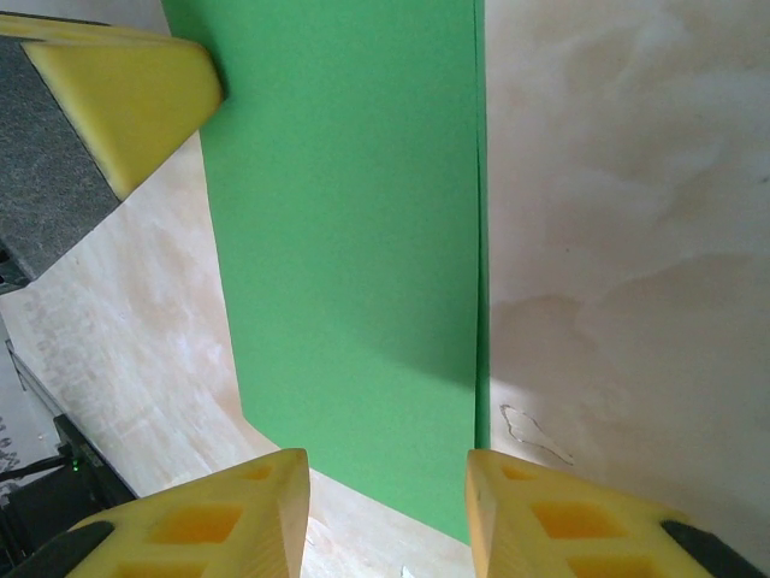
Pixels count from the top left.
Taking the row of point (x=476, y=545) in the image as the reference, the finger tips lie above it.
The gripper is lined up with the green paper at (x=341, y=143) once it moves 0 inches left and 2 inches up.
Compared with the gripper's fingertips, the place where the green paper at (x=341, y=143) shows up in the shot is higher.
